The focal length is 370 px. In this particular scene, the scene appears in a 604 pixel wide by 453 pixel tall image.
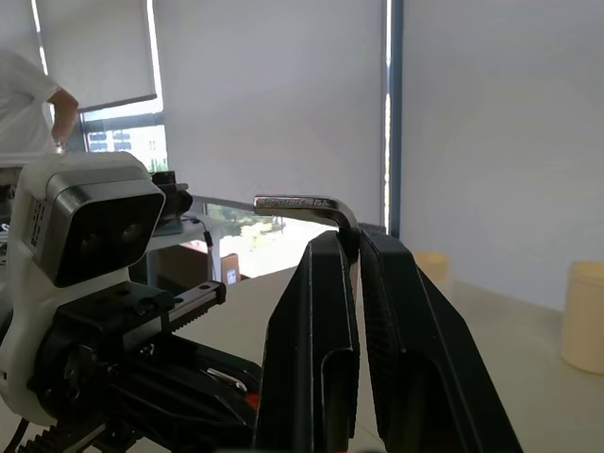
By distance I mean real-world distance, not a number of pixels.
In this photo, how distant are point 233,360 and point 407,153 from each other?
88.7 cm

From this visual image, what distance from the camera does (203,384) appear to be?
0.402 feet

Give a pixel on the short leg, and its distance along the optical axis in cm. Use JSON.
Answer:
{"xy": [299, 202], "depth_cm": 9.9}

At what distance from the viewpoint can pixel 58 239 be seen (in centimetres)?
12.4

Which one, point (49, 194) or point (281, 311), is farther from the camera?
point (49, 194)

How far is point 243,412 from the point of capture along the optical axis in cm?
11.1

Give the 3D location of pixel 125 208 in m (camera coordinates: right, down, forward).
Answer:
(-0.064, -0.007, 0.137)

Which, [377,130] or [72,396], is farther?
[377,130]

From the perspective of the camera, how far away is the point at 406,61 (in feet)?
2.918

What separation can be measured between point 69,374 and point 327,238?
114 mm

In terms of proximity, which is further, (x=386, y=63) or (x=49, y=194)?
(x=386, y=63)

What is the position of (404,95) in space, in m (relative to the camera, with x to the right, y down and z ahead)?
(0.265, -0.323, 0.911)

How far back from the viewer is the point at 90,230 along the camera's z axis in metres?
0.130

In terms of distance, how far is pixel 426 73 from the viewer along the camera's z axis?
2.836 feet

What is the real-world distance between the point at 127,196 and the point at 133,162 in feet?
0.068

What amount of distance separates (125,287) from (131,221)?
1.49 inches

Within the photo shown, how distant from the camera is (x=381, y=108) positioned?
37.06 inches

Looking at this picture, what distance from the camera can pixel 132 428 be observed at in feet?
0.427
